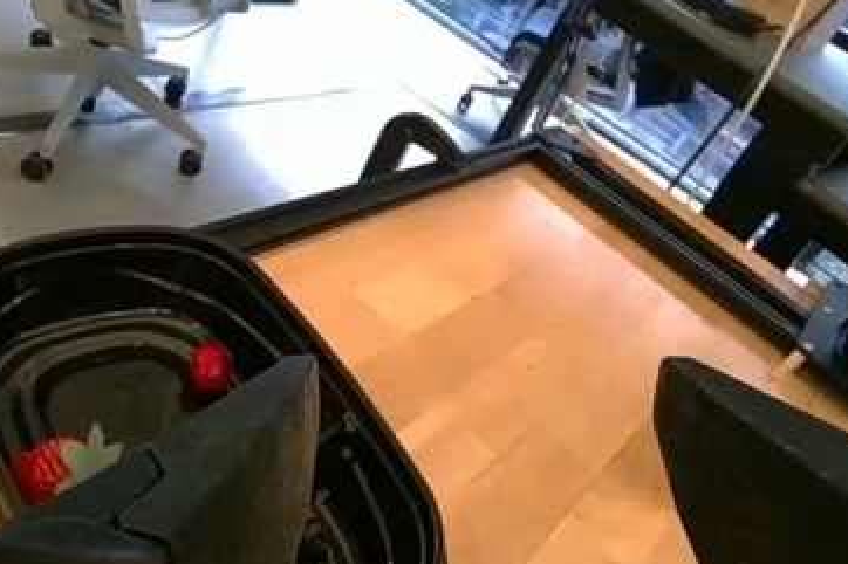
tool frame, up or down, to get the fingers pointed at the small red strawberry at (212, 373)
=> Down
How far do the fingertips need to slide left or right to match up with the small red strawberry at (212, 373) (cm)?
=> 10.2 centimetres left
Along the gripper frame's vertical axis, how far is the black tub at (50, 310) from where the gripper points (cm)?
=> 8.5 centimetres down
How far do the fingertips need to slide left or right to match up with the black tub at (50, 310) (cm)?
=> 17.4 centimetres left
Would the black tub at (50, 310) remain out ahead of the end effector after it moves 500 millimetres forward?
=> Nope
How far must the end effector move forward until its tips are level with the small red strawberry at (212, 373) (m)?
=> Approximately 0.225 metres
